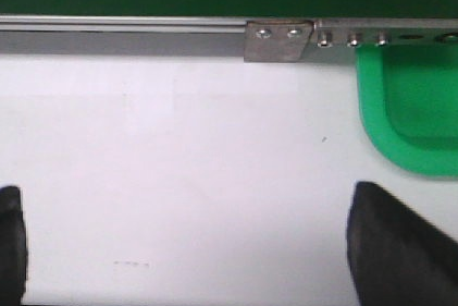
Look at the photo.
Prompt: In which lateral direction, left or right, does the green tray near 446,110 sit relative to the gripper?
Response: Right.

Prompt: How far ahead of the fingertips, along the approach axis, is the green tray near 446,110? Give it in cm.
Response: 18.9 cm.

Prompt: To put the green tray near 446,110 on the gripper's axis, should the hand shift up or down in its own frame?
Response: Down.

